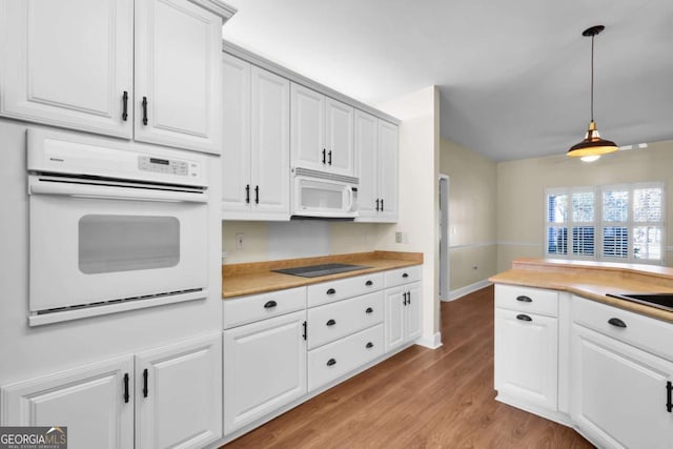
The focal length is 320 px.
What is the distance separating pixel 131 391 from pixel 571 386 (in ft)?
7.98

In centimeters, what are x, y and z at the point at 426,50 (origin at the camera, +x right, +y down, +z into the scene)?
(77, -148, 274)

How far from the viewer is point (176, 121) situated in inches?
64.5

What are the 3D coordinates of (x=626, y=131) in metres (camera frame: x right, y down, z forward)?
(4.62, -1.48, 5.14)

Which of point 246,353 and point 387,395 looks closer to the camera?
point 246,353

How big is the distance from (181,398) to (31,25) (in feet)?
5.71

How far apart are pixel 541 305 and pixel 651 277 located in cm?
70

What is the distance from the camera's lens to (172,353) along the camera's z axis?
1601mm

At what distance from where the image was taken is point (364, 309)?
2.80 meters

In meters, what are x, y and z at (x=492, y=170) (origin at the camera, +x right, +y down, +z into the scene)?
(3.50, -1.20, 7.22)

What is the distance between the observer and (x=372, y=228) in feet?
12.7

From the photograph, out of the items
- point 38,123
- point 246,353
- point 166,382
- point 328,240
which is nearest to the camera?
point 38,123

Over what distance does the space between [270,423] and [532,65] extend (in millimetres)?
3687

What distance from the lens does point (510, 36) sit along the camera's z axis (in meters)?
2.52

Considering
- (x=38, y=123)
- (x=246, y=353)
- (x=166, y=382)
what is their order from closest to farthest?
(x=38, y=123), (x=166, y=382), (x=246, y=353)

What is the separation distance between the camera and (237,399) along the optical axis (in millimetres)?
1883

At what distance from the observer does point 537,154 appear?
21.9ft

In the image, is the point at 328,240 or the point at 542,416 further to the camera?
the point at 328,240

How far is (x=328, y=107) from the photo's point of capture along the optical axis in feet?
9.39

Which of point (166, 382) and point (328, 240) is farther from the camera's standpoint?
point (328, 240)

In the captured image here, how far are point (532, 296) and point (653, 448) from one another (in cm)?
88

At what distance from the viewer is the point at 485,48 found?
8.88 ft

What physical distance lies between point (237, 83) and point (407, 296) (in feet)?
8.07
